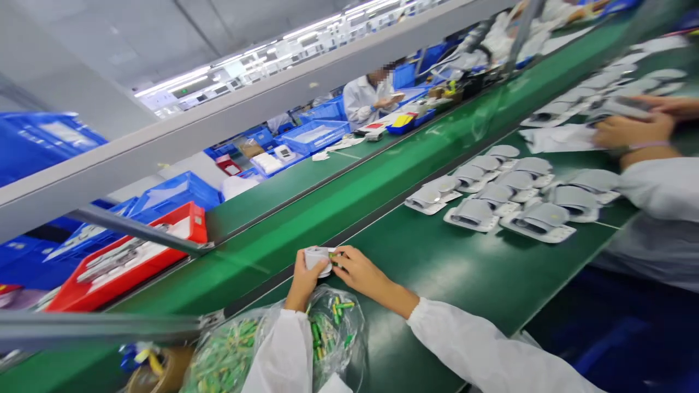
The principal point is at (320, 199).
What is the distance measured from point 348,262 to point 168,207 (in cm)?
126.1

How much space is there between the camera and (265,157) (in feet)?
5.29

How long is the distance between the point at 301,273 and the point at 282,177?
804 mm

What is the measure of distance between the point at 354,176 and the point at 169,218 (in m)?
1.13

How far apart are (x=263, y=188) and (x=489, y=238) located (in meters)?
0.96

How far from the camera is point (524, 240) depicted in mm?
382

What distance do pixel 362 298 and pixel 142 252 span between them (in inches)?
43.81

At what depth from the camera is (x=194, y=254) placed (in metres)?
0.70

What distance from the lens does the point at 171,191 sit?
145.9cm

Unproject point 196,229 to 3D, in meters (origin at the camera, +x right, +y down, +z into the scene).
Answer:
(-0.566, 0.185, 0.786)

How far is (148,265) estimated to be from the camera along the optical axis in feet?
2.16

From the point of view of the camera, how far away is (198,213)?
37.27 inches

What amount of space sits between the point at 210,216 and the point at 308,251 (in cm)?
74.7

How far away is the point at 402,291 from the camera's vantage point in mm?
331

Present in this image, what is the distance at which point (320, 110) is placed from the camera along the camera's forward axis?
2520 mm

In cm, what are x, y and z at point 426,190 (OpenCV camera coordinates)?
(29.9, -3.3, 48.4)

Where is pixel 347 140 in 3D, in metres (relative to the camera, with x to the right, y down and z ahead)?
(0.168, -0.489, 1.083)

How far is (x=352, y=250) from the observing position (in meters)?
0.40
